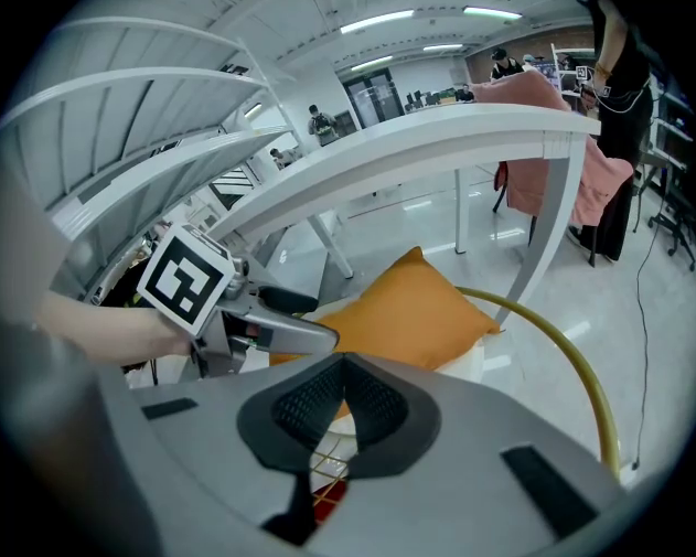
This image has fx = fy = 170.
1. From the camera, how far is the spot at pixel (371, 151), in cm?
about 15.5 cm
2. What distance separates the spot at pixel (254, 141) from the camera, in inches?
about 27.6 in
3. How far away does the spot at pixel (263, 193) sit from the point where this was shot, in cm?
about 19.9 cm
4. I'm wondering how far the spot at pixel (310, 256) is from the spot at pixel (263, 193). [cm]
about 110.0 cm
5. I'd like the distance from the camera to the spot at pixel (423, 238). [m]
about 1.075 m
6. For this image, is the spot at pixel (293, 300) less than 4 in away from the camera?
no
